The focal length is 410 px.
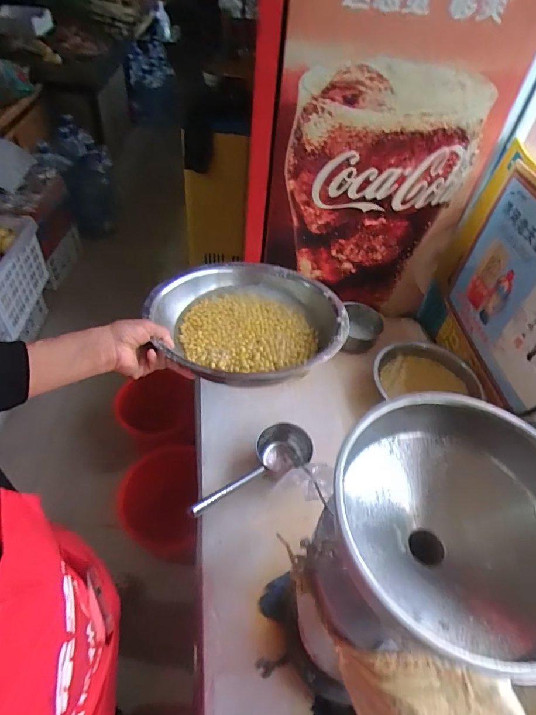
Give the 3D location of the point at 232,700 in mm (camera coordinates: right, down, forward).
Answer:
(-67, 644, 769)

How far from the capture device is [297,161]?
1.114 meters

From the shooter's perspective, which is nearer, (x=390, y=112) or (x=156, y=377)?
(x=390, y=112)

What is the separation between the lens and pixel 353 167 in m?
1.122

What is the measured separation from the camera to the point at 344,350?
1.335 metres

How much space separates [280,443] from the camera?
1.087 m

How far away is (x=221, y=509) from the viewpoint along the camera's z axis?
96.5 centimetres

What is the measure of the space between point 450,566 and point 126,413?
1249 mm

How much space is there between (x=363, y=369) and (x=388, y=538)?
88.9 centimetres

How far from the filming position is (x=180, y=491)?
4.209ft

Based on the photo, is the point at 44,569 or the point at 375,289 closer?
the point at 44,569

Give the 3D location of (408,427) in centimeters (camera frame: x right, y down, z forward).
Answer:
(17.0, 8.5, 49.7)

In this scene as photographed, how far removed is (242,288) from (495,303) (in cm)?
85.1

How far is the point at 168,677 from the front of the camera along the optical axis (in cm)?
115.5

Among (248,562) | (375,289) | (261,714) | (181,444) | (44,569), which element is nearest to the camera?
(44,569)

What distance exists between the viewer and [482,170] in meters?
1.211

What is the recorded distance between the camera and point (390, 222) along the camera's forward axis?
4.097 feet

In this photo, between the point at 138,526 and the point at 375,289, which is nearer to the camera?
the point at 138,526

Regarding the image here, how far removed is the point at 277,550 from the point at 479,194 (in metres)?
1.188

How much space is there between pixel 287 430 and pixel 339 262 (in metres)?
0.600

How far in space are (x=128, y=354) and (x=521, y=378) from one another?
1021mm

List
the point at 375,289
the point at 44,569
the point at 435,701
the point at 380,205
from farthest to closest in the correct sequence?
the point at 375,289
the point at 380,205
the point at 435,701
the point at 44,569

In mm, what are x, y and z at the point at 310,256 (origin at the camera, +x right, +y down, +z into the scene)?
(138, -328, 1331)
